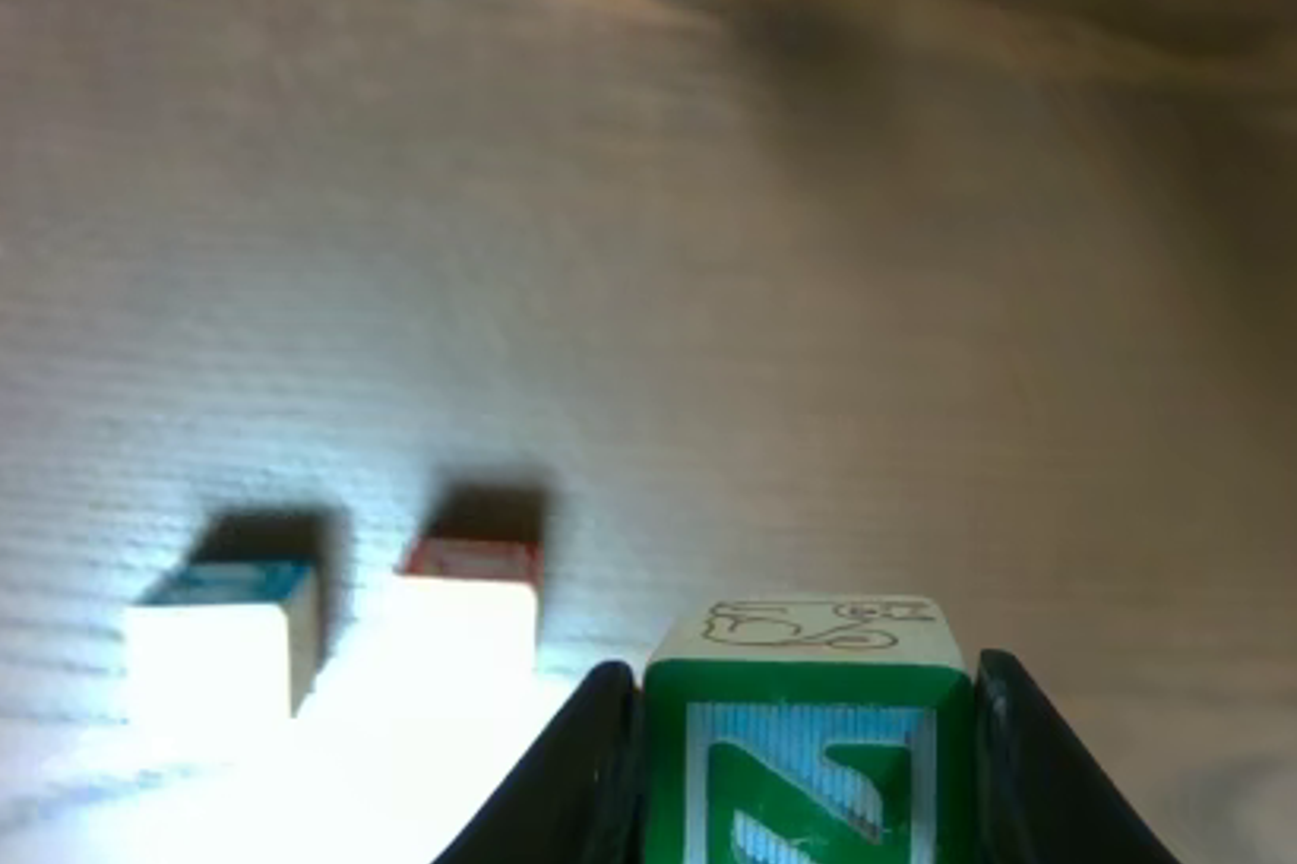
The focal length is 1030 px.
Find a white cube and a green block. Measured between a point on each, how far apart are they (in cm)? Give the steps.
White cube: at (223, 625), depth ≈ 20.8 cm
Green block: at (808, 837), depth ≈ 8.2 cm
Difference in the image plane ≈ 11.8 cm
Depth difference = 20.8 − 8.2 = 12.6 cm
Straight-line distance = √(difference in the image plane² + depth difference²) = √(11.8² + 12.6²) = 17.3 cm
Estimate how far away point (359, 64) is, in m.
0.226
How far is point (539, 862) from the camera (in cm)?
6.1
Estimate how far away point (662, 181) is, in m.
0.244
